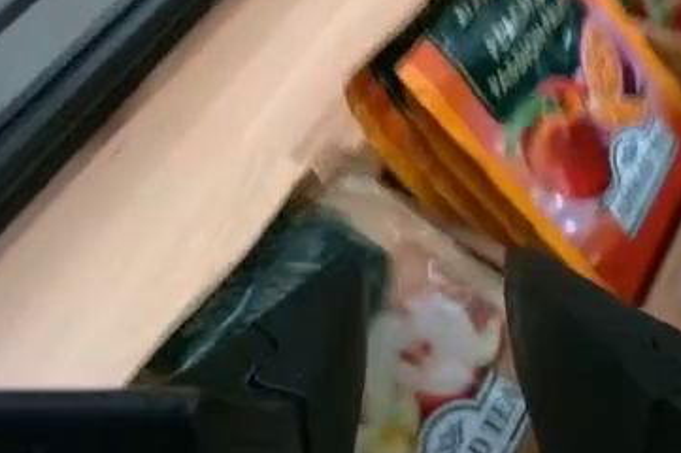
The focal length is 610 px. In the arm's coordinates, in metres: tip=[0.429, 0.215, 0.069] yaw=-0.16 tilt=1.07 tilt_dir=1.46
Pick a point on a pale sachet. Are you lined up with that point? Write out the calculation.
Pale sachet: at (427, 380)
Going straight down, the gripper lands at: (443, 317)
Offset right in the image ≈ -0.003 m
Offset up in the image ≈ -0.011 m
Image right, in the arm's axes = (cos(yaw), sin(yaw)) = (cos(-0.16), sin(-0.16)) = (0.987, -0.159)
Image up, in the arm's axes = (-sin(yaw), cos(yaw)) = (0.159, 0.987)
Move = offset right × image right + offset up × image up = -0.003 × (0.987, -0.159) + (-0.011) × (0.159, 0.987) = (-0.005, -0.010) m
New position = tip + move = (0.429, 0.215) + (-0.005, -0.010) = (0.424, 0.205) m
Distance to move = √((-0.005)² + (-0.010)²) = 0.011 m
Lined up (within 0.02 m)? 0.011 < 0.02, so yes
